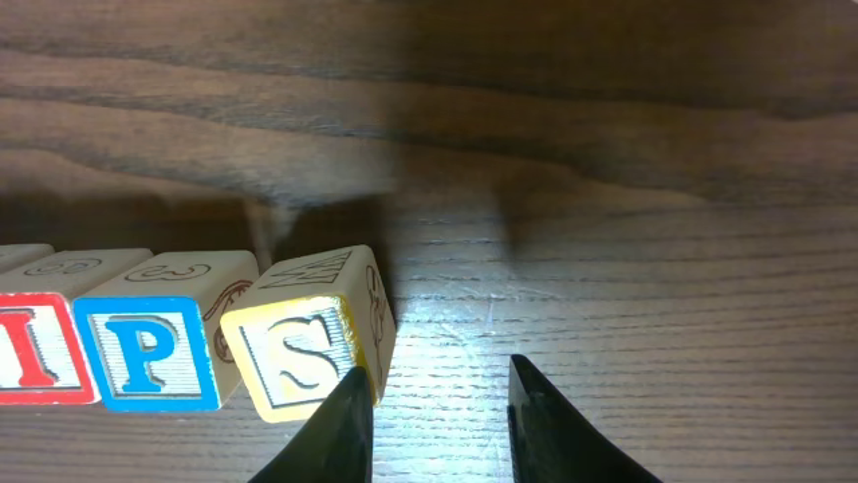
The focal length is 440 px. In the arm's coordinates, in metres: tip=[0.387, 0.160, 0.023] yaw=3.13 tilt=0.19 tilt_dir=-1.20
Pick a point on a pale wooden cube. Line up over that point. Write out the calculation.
Pale wooden cube: pixel (46, 374)
Where the gripper would land: (432, 333)
Gap right in the picture ≈ -0.089 m
Gap up in the picture ≈ 0.001 m
Picture right, in the arm's axes = (cos(yaw), sin(yaw)) = (cos(3.13), sin(3.13)) = (-1.000, 0.012)
Picture up, in the arm's axes = (-sin(yaw), cos(yaw)) = (-0.012, -1.000)
Move = gap right × picture right + gap up × picture up = -0.089 × (-1.000, 0.012) + 0.001 × (-0.012, -1.000) = (0.089, -0.002) m
Target = tip + move = (0.387, 0.160) + (0.089, -0.002) = (0.476, 0.158) m
Distance to move = √(0.089² + (-0.002)²) = 0.089 m
Already lined up (within 0.02 m)? 0.089 ≥ 0.02, so no
